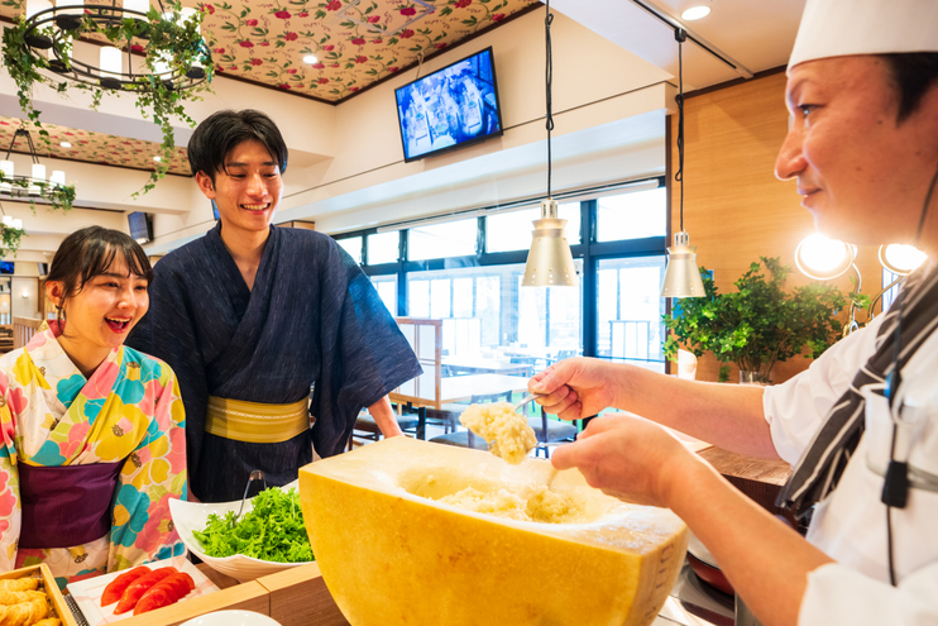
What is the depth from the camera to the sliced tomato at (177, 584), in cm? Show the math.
Edges: (158, 583), (194, 588)
True span across the line of sight ≈ 5.9 cm
Span in the image = sqrt((194 - 158)^2 + (588 - 583)^2) = 36 px
Focal length ≈ 550 px
Distance = focal length * true span / span in the image = 550 * 5.9 / 36 = 90.1 cm
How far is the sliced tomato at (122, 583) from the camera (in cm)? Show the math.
Edges: (102, 606), (146, 566)
True span across the line of sight ≈ 9.7 cm
Span in the image = sqrt((146 - 102)^2 + (606 - 566)^2) = 59 px
Distance = focal length * true span / span in the image = 550 * 9.7 / 59 = 90.4 cm
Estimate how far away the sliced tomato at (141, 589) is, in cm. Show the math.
Edges: (114, 613), (172, 566)
True span across the line of sight ≈ 11.6 cm
Span in the image = sqrt((172 - 114)^2 + (613 - 566)^2) = 75 px
Distance = focal length * true span / span in the image = 550 * 11.6 / 75 = 85.1 cm
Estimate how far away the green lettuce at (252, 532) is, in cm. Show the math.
Edges: (193, 530), (306, 531)
True span across the line of sight ≈ 20.9 cm
Span in the image = sqrt((306 - 193)^2 + (531 - 530)^2) = 113 px
Distance = focal length * true span / span in the image = 550 * 20.9 / 113 = 101.7 cm
